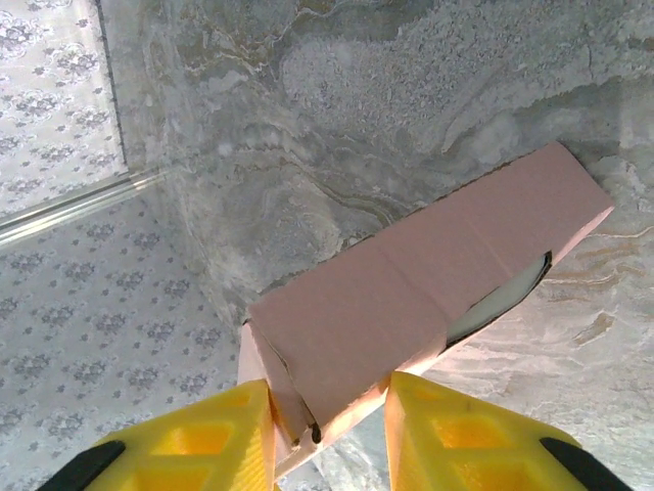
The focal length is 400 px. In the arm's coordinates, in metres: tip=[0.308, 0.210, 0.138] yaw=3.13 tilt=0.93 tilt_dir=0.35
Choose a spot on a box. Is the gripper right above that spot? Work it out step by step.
Box: at (380, 309)
Going straight down, the gripper lands at: (332, 397)
Offset right in the image ≈ -0.005 m, ignoring height (the point only appears right of the landing spot because of the viewpoint)
Offset up in the image ≈ 0.011 m
Image right, in the arm's axes = (cos(yaw), sin(yaw)) = (cos(3.13), sin(3.13)) = (-1.000, 0.012)
Image up, in the arm's axes = (-sin(yaw), cos(yaw)) = (-0.012, -1.000)
Move = offset right * image right + offset up * image up = -0.005 * (-1.000, 0.012) + 0.011 * (-0.012, -1.000) = (0.005, -0.011) m
Goal = tip + move = (0.308, 0.210) + (0.005, -0.011) = (0.313, 0.199) m
Length of the move = sqrt(0.005^2 + (-0.011)^2) = 0.012 m
Lined up (within 0.02 m)? 0.012 < 0.02, so yes
